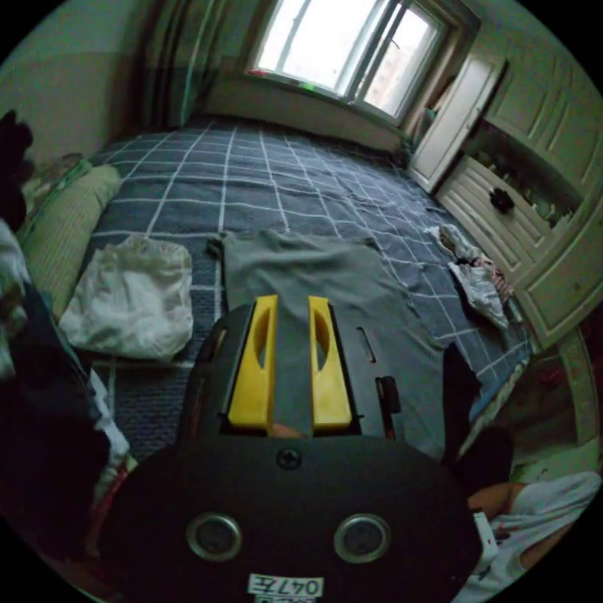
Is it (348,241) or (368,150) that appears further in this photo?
(368,150)

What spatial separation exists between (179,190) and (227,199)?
0.586 ft

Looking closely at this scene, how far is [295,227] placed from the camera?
25.69 inches

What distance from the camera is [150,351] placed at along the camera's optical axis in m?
0.281

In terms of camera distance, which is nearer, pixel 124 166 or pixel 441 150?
pixel 124 166

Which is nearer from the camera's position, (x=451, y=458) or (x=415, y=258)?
(x=451, y=458)

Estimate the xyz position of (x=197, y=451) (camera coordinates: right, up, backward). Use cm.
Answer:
(-2.9, -4.3, -4.6)

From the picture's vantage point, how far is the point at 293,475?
4.3cm

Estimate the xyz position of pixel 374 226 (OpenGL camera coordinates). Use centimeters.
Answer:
(34.0, 34.5, -89.9)

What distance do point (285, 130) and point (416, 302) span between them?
177.3 cm

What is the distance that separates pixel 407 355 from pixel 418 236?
80.0cm

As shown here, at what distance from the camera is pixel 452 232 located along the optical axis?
102.8 cm

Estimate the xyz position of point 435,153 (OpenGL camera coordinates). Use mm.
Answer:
(1327, 1420, -1478)

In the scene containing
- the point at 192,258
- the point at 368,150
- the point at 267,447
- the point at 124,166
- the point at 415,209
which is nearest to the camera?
the point at 267,447

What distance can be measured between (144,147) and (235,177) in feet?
2.074

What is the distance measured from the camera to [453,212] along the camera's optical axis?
149.7 cm

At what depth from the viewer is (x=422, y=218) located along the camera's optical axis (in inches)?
49.86

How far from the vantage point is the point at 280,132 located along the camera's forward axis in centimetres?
139.8

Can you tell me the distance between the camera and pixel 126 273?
1.097ft

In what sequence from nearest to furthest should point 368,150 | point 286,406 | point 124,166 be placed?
point 286,406 < point 124,166 < point 368,150

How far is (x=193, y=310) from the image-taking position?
1.262ft

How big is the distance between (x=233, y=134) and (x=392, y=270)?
1335 mm

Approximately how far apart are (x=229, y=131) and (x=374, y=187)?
1.095m
